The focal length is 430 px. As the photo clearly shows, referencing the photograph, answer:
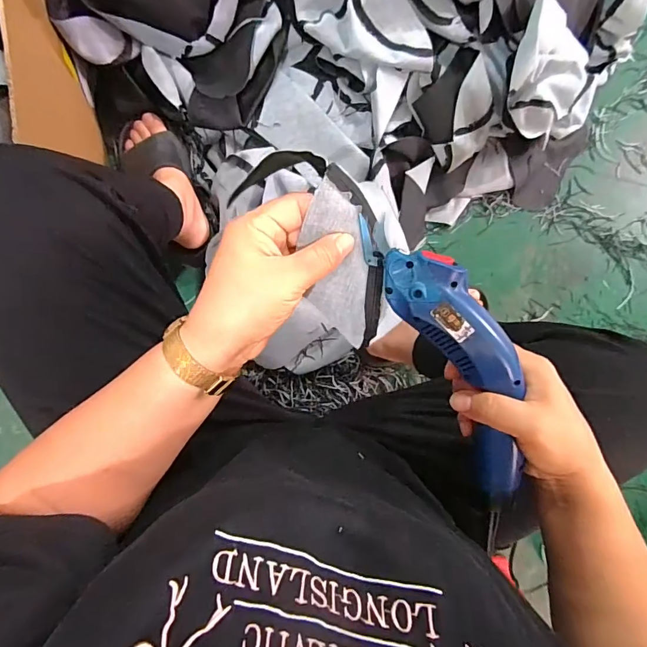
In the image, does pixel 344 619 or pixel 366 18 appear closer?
pixel 344 619

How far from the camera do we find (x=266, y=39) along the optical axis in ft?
2.152

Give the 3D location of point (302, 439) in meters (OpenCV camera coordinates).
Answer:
(-0.019, 0.100, 0.369)

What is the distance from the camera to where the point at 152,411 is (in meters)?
0.269

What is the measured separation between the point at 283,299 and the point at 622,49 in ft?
3.040

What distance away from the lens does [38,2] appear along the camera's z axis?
0.520 m

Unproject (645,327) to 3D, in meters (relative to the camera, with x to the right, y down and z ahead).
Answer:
(0.645, 0.009, 0.852)

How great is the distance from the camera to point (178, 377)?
26.9cm

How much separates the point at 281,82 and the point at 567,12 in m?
0.477

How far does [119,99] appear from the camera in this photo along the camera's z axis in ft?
2.247

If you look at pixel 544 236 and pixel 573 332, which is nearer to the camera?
pixel 573 332

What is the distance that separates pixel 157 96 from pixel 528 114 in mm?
596

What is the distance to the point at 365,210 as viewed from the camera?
28.2 cm

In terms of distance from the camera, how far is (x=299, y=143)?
687 mm

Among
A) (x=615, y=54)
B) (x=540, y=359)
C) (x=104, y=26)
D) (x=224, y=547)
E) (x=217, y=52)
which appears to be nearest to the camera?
(x=224, y=547)

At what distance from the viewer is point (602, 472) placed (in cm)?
30.3

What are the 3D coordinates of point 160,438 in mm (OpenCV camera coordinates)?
(-107, 76, 279)

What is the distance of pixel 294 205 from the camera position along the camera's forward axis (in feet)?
0.897

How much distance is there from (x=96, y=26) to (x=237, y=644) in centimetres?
74.1

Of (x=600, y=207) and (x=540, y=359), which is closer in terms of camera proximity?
(x=540, y=359)

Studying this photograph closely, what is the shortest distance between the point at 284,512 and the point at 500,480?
0.176m

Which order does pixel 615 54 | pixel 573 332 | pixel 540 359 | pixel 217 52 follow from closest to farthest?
pixel 540 359 < pixel 573 332 < pixel 217 52 < pixel 615 54

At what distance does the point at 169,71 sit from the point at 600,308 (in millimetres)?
884
